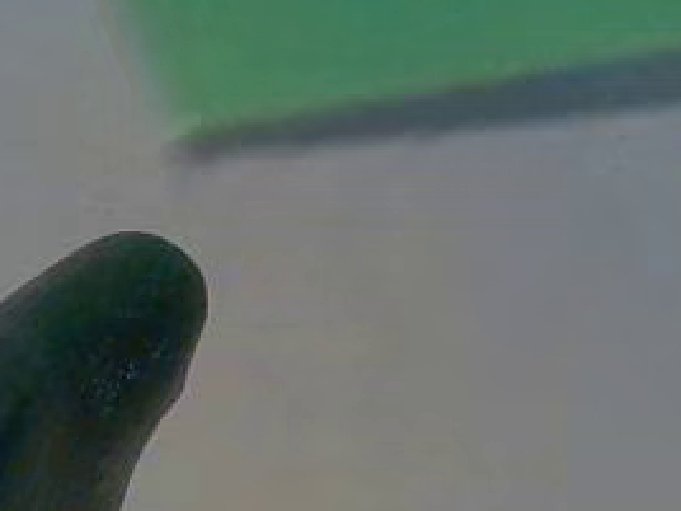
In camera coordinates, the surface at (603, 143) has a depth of 31 cm.
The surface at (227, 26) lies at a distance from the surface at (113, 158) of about 6 cm.
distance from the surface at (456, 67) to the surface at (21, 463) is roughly 23 cm
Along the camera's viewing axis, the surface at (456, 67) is 29 cm out.
